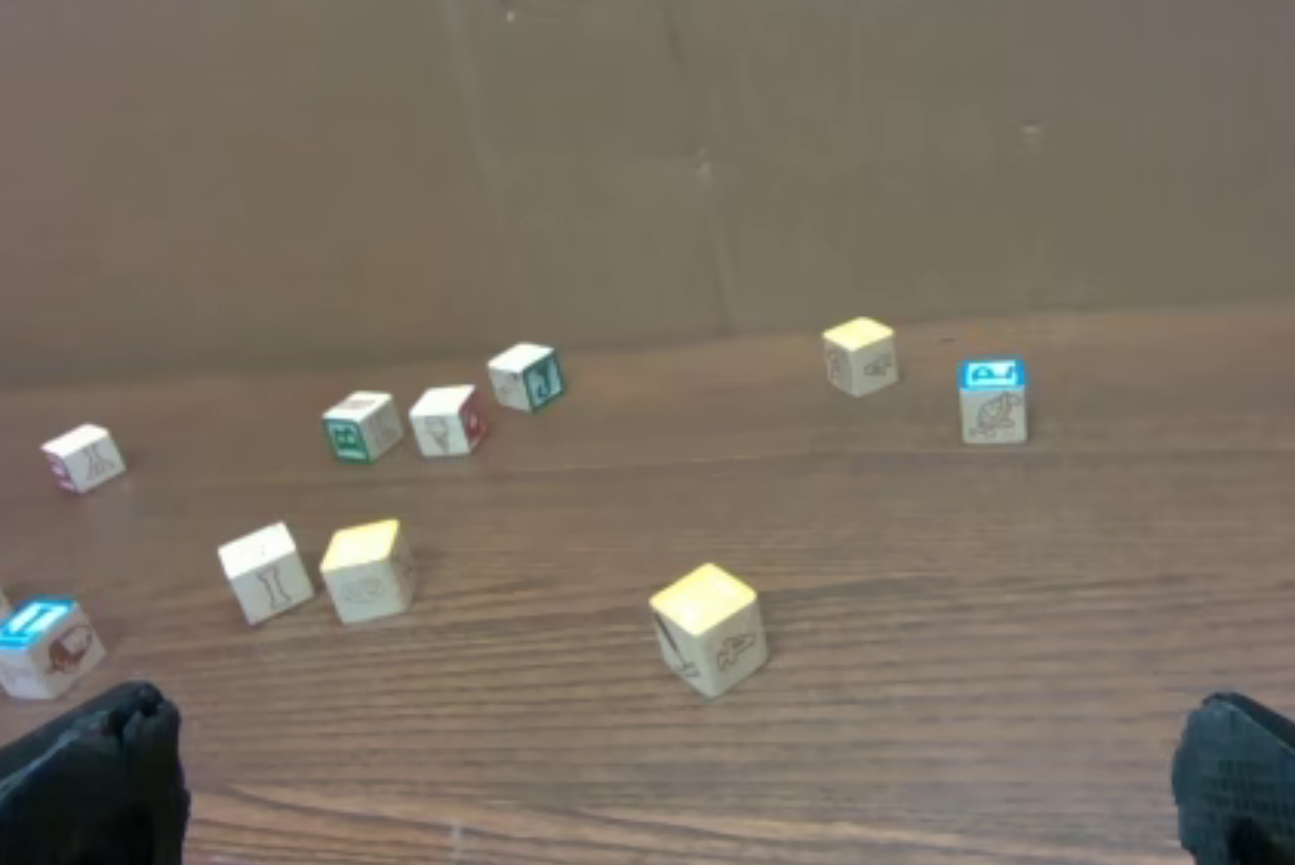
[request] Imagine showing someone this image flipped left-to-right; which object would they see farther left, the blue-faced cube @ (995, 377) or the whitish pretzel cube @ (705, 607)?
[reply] the blue-faced cube
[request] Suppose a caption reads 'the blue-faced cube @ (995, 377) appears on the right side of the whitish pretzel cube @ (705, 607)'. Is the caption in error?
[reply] no
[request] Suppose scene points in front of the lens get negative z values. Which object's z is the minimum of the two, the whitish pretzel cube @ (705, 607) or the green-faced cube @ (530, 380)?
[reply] the green-faced cube
